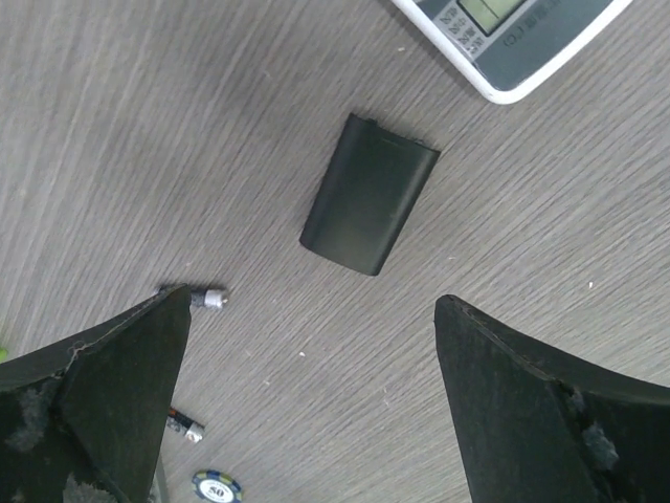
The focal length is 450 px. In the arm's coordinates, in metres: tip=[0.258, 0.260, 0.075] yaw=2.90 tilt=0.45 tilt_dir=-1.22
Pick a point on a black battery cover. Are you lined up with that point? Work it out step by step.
Black battery cover: pixel (370, 193)
Spot straight below the gripper: (345, 232)
Offset right in the picture ~ 0.009 m
Offset up in the picture ~ 0.019 m
Picture right, in the arm's axes = (cos(yaw), sin(yaw)) = (cos(2.90), sin(2.90)) = (-0.971, 0.239)
Picture up, in the arm's axes = (-sin(yaw), cos(yaw)) = (-0.239, -0.971)
Move = offset right * picture right + offset up * picture up = 0.009 * (-0.971, 0.239) + 0.019 * (-0.239, -0.971) = (-0.013, -0.016) m
New position = tip + move = (0.258, 0.260) + (-0.013, -0.016) = (0.245, 0.244) m
Distance to move = sqrt((-0.013)**2 + (-0.016)**2) = 0.021 m
Lined up (within 0.02 m)? 0.021 >= 0.02, so no
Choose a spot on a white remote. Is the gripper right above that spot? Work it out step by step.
White remote: pixel (513, 36)
Spot straight below the gripper: (345, 232)
Offset right in the picture ~ 0.053 m
Offset up in the picture ~ 0.079 m
Picture right, in the arm's axes = (cos(yaw), sin(yaw)) = (cos(2.90), sin(2.90)) = (-0.971, 0.239)
Picture up, in the arm's axes = (-sin(yaw), cos(yaw)) = (-0.239, -0.971)
Move = offset right * picture right + offset up * picture up = 0.053 * (-0.971, 0.239) + 0.079 * (-0.239, -0.971) = (-0.070, -0.064) m
New position = tip + move = (0.258, 0.260) + (-0.070, -0.064) = (0.188, 0.196) m
Distance to move = sqrt((-0.070)**2 + (-0.064)**2) = 0.095 m
Lined up (within 0.02 m)? 0.095 >= 0.02, so no
